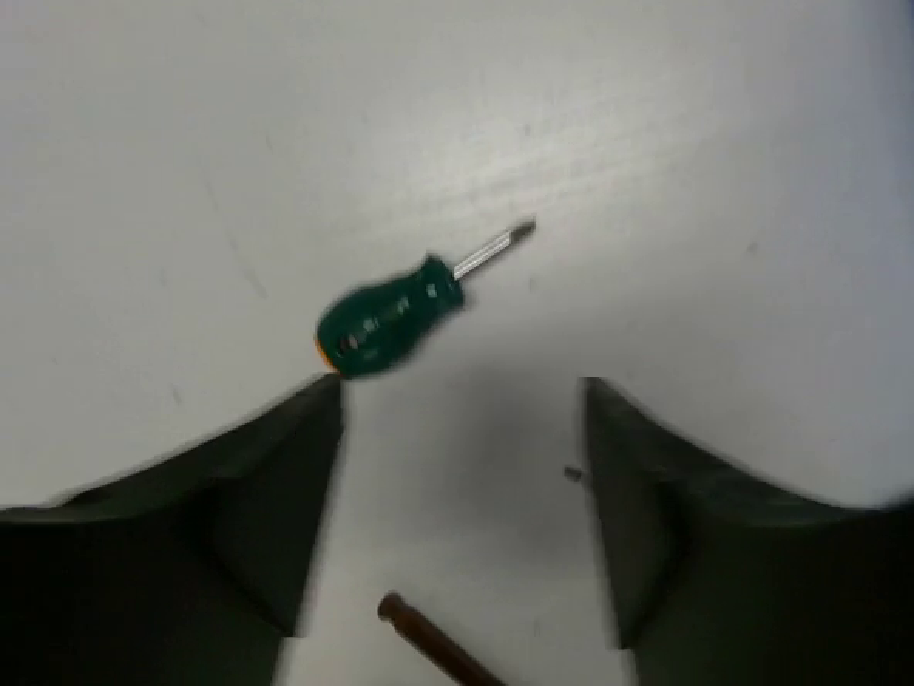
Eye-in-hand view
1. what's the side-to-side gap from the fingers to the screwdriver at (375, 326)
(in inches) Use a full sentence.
The side-to-side move that centers the gripper on the screwdriver is 1.4 inches left.
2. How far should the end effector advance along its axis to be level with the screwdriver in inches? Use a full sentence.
Moving straight along its axis, the tool tip reaches the level of the screwdriver after 2.6 inches.
